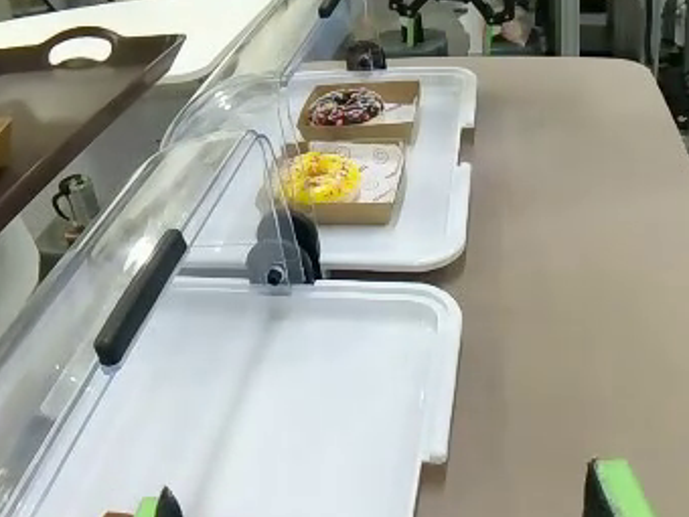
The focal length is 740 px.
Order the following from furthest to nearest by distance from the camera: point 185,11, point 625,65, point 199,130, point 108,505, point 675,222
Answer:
point 185,11, point 625,65, point 675,222, point 199,130, point 108,505

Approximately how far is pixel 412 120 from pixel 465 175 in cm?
14.6

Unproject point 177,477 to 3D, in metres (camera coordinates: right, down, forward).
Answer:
(-0.117, 0.153, 0.490)

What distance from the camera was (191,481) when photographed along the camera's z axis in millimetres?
487

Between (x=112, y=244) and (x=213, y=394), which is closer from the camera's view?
(x=112, y=244)

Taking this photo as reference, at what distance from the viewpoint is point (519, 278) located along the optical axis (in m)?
0.641

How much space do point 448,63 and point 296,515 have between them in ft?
2.571

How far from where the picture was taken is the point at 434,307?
1.929 feet

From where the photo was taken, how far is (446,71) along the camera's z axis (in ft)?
3.198

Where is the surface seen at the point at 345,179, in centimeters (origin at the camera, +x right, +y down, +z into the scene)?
(0.1, -8.2, 75.6)

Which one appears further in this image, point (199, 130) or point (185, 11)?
point (185, 11)

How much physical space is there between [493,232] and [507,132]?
0.695ft

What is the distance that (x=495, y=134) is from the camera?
2.827 ft

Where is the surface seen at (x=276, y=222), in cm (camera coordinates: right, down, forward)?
(-5.4, -2.9, 58.7)

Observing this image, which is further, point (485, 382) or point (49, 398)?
point (485, 382)

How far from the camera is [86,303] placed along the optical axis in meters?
0.375

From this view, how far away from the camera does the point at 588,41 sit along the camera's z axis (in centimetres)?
272.9

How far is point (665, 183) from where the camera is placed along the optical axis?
0.742 m

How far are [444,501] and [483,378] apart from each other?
118 mm

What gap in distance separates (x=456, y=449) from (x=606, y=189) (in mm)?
377

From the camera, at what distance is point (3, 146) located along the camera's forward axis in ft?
1.741

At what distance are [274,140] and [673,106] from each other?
2291 millimetres

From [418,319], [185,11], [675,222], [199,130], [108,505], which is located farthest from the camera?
[185,11]
